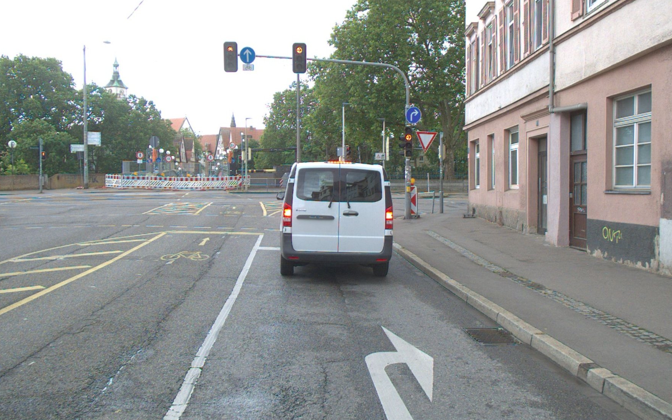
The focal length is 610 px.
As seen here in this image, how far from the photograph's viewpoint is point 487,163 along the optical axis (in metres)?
21.7

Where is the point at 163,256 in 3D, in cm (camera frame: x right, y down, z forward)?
(-356, 91, 1273)

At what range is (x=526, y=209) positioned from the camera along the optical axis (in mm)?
17137

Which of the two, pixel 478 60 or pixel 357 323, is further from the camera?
pixel 478 60

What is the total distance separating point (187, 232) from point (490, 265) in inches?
353

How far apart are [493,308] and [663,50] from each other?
5.82 meters

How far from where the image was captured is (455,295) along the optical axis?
9145mm

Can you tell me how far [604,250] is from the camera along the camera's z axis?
12.5 m

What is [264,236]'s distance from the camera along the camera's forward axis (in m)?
16.9

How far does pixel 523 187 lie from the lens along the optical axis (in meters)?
17.5

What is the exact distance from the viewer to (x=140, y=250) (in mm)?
13584

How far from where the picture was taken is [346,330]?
676 centimetres

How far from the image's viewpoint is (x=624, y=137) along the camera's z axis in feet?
39.8

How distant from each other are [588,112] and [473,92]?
10.6 m

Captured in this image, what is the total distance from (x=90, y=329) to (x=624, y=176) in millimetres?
10134

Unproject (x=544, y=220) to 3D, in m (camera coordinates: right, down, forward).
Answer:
(5.60, 0.27, 16.44)

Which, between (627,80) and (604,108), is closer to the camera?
(627,80)

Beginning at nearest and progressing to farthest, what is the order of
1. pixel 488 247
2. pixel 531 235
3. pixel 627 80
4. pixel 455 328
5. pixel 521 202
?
pixel 455 328 → pixel 627 80 → pixel 488 247 → pixel 531 235 → pixel 521 202

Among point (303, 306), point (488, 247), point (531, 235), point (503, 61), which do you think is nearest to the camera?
point (303, 306)

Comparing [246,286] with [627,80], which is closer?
[246,286]

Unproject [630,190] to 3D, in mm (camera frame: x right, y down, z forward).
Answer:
(5648, -359, 11704)

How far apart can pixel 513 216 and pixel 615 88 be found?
7032 millimetres

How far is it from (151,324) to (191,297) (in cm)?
161
